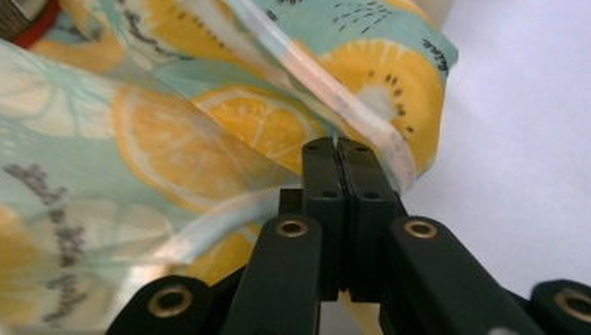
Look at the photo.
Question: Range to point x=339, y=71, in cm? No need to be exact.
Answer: About 9 centimetres

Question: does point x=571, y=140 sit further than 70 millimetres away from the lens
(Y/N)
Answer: Y

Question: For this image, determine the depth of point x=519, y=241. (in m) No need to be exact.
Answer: About 0.12 metres

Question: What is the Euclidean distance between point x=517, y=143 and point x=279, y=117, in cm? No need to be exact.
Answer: About 10 centimetres

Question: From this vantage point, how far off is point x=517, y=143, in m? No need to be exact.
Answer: About 0.14 metres

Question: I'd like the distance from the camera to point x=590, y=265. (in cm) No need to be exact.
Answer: About 12 centimetres

